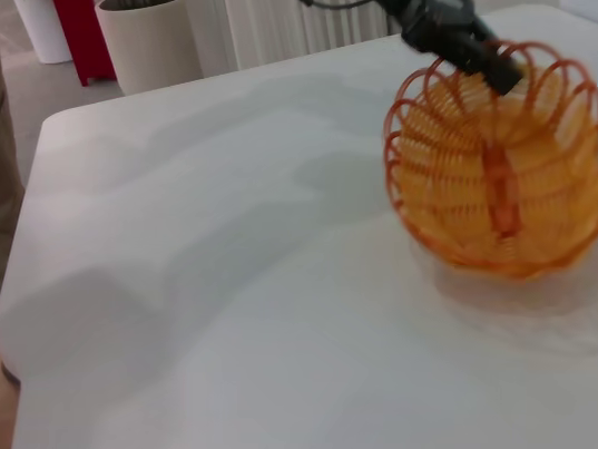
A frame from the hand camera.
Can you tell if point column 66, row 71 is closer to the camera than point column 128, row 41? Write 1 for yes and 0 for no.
0
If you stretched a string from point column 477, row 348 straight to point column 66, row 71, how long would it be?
122.1 inches
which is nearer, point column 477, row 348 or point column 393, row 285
Point column 477, row 348
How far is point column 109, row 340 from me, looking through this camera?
16.0 inches
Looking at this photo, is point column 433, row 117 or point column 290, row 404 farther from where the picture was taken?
Point column 433, row 117
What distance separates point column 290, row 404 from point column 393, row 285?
4.1 inches
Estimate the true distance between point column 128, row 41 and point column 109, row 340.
74.1 inches
